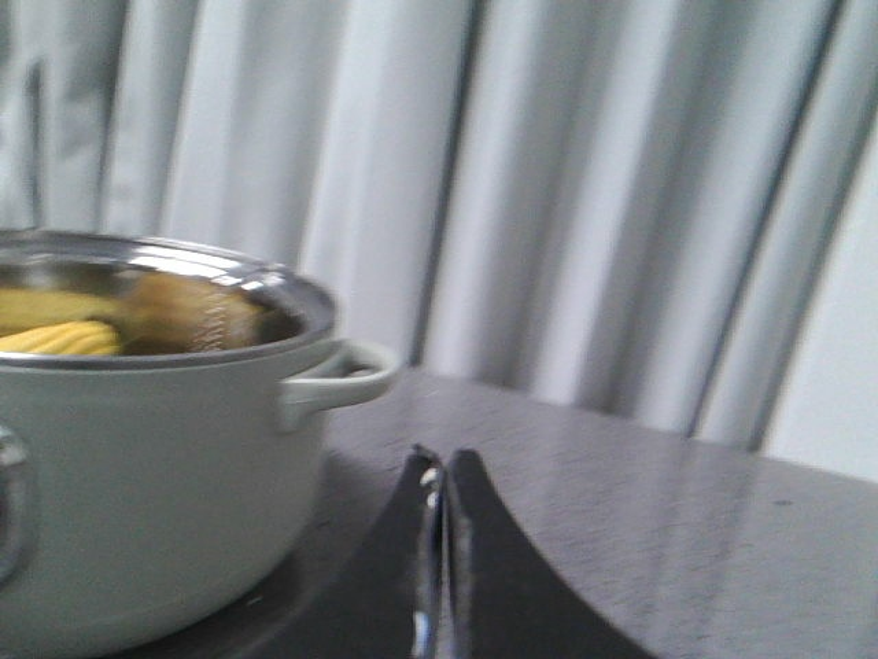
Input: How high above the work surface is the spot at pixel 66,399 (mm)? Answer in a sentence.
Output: The spot at pixel 66,399 is 122 millimetres above the work surface.
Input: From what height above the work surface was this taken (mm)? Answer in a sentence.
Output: The lens's height over the work surface is 221 millimetres.
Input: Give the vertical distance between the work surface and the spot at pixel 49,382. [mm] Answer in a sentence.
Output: The spot at pixel 49,382 is 128 millimetres above the work surface.
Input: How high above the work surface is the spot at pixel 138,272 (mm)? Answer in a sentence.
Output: Relative to the work surface, the height of the spot at pixel 138,272 is 117 millimetres.
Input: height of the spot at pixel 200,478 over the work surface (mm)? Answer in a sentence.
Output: Measured up from the work surface, the spot at pixel 200,478 is at 87 millimetres.
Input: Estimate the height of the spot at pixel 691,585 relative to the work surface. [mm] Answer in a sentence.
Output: The spot at pixel 691,585 is 0 millimetres above the work surface.
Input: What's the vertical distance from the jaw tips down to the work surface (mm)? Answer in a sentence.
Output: To bring its tips level with the work surface, the hand must descend 164 millimetres.
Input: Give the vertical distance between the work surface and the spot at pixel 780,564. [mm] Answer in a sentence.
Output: Measured up from the work surface, the spot at pixel 780,564 is at 0 millimetres.
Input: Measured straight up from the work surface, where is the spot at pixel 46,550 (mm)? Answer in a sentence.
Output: Measured up from the work surface, the spot at pixel 46,550 is at 68 millimetres.
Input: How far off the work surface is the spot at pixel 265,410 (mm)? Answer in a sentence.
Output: The spot at pixel 265,410 is 110 millimetres above the work surface.
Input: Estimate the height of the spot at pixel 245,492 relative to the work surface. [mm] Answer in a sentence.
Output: Measured up from the work surface, the spot at pixel 245,492 is at 75 millimetres.
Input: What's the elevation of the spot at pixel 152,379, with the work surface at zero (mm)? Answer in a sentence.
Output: Measured up from the work surface, the spot at pixel 152,379 is at 129 millimetres.
